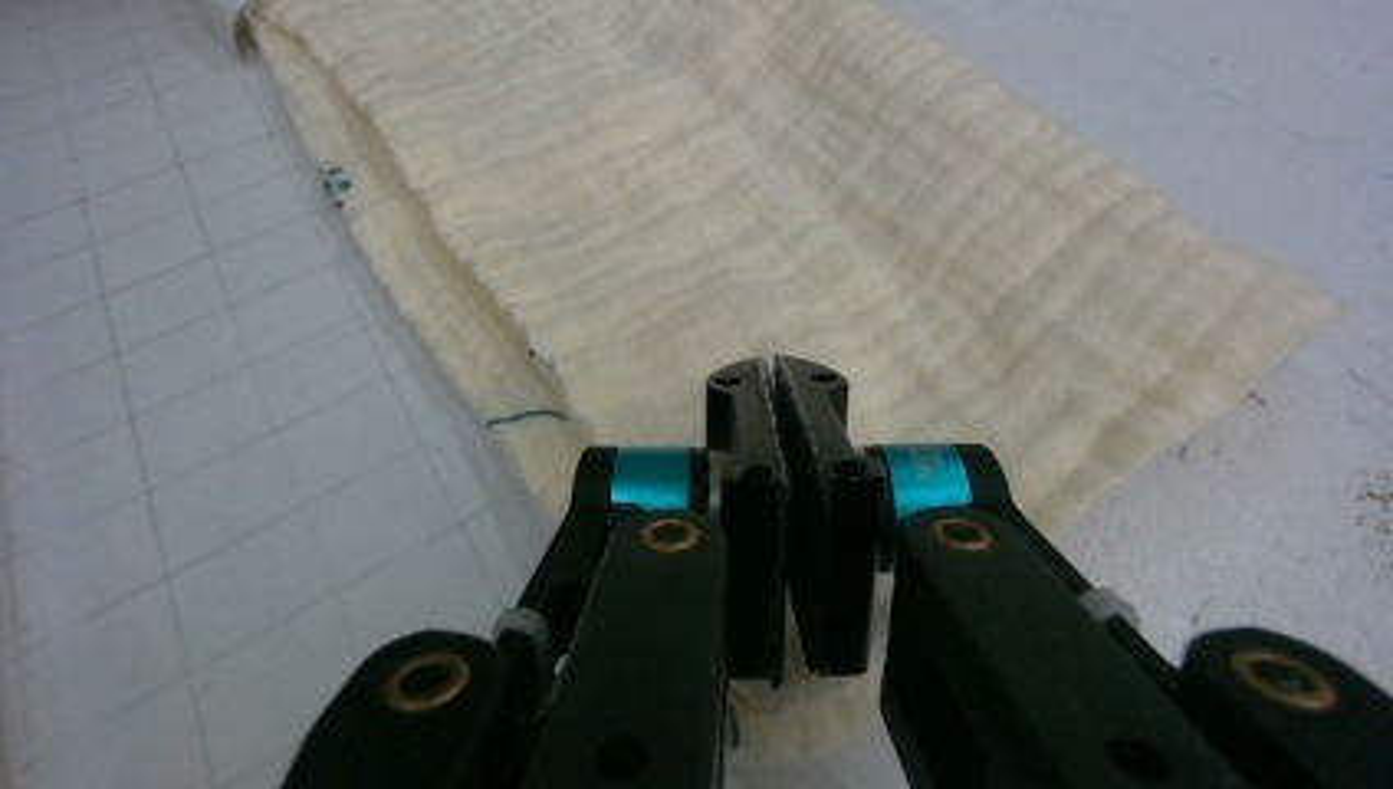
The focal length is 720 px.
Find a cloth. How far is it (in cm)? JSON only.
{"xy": [685, 185], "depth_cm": 17.9}
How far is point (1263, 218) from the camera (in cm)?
16.8
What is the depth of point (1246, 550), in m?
0.12
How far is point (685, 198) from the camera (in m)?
0.17
